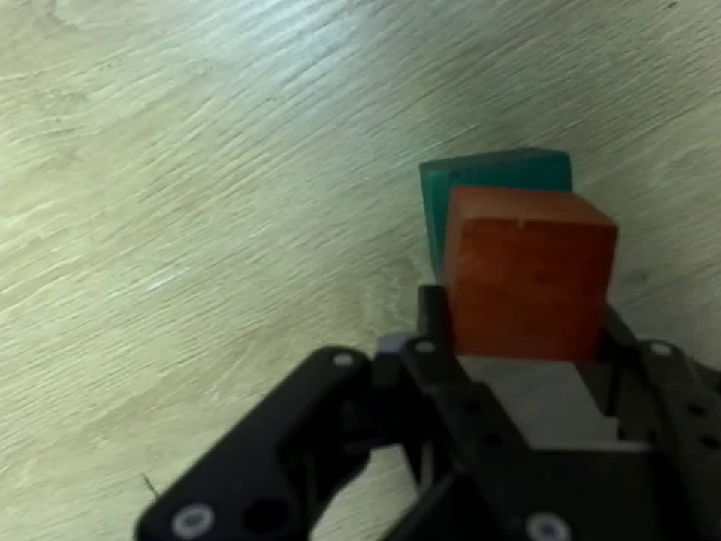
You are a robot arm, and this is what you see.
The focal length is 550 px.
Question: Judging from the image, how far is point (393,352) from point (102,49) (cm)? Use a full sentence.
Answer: The real-world distance between point (393,352) and point (102,49) is approximately 18.5 cm.

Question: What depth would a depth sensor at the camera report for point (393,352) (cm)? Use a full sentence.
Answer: From where the picture was taken, point (393,352) is about 13.2 cm away.

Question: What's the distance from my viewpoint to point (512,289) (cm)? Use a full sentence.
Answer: The camera's distance to point (512,289) comes out to 14.4 cm.

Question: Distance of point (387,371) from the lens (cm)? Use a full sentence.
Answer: The z-distance from the camera to point (387,371) is 12.4 cm.

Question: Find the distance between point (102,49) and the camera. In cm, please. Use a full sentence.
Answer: Point (102,49) appears at a camera distance of 23.1 cm.

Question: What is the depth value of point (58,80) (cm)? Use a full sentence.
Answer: The distance from the camera to point (58,80) is 23.5 cm.

